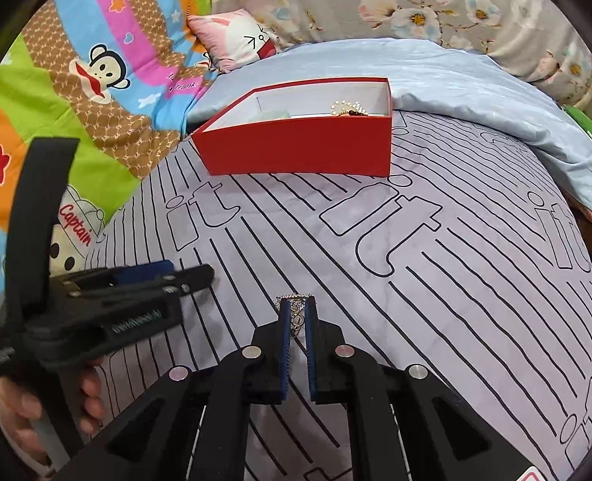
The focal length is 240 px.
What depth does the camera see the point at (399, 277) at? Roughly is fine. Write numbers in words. Sixteen centimetres.
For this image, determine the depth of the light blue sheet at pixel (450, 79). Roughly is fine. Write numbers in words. Thirty-six centimetres.
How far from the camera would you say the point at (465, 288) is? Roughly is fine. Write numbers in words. Fourteen centimetres.
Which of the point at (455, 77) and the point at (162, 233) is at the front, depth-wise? The point at (162, 233).
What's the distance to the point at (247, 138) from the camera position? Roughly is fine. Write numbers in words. Twenty-three centimetres.
